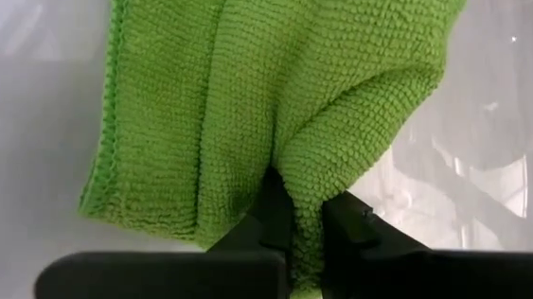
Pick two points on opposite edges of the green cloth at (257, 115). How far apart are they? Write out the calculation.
Actual size: about 7.8 cm
Edge pixels: (104, 93), (395, 136)
Size in pixels = sqrt((395 - 104)^2 + (136 - 93)^2) = 294 px
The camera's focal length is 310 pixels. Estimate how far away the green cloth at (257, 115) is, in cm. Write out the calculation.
Distance from the camera = focal length * actual size / size in pixels = 310 * 7.8 / 294 = 8.2 cm
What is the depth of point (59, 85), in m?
0.076
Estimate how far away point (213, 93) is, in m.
0.093
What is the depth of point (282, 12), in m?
0.084
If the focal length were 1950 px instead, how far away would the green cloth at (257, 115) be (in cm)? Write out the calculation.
Distance from the camera = focal length * actual size / size in pixels = 1950 * 7.8 / 294 = 51.7 cm
